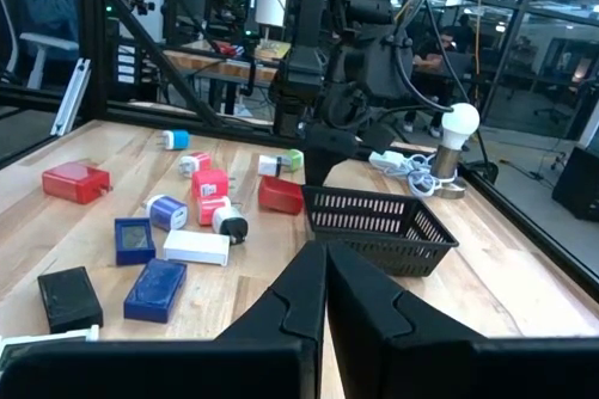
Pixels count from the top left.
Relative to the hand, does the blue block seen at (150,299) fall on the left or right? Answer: left
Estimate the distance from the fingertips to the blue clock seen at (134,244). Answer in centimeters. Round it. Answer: 31 centimeters
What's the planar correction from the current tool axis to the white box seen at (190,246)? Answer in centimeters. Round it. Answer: left: 11 centimeters and down: 12 centimeters
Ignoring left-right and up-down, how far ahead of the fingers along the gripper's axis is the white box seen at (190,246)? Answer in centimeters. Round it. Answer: 24 centimeters
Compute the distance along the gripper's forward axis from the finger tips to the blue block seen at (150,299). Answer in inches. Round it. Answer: 6 inches
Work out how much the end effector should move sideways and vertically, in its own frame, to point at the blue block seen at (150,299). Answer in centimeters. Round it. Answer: left: 13 centimeters and down: 12 centimeters
